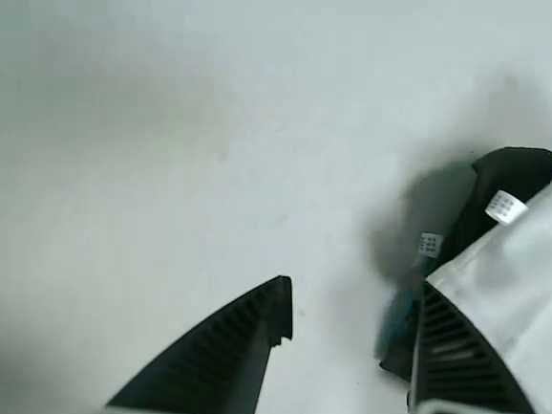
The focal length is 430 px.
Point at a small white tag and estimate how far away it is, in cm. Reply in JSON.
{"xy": [506, 207], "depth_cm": 21.7}
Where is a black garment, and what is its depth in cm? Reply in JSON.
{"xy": [517, 171], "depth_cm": 24.5}
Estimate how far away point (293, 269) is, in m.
0.247
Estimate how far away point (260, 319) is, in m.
0.113
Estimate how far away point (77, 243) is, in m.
0.217
